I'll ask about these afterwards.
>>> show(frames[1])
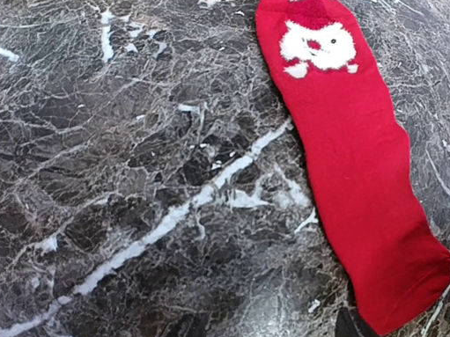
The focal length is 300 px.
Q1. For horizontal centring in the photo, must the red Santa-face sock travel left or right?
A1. left

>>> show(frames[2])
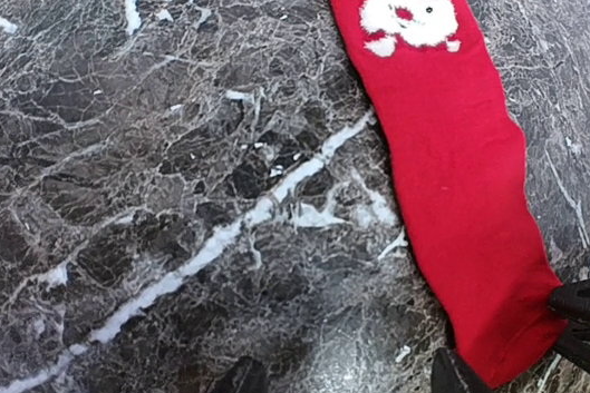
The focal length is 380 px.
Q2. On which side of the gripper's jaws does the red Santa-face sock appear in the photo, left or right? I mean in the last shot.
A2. right

